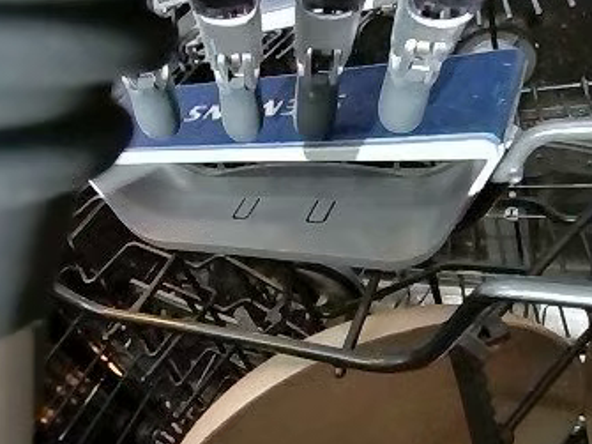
(1) How far off is the spot at pixel (113, 99) from whoever took this picture?
Solution: 6.3 cm.
(2) Depth-wise, which is further back, the spot at pixel (432, 27) or the spot at pixel (179, 112)?
Solution: The spot at pixel (179, 112).
(3) From the camera, how far is the spot at pixel (428, 135)?
Solution: 17.3 cm.
(4) What's the spatial distance between the spot at pixel (432, 27) and the spot at pixel (428, 135)?
Solution: 4.6 cm.
(5) Report the depth value at the spot at pixel (414, 255).
Solution: 18.2 cm.
(6) Let me know the depth of the spot at pixel (218, 66).
Solution: 15.6 cm.
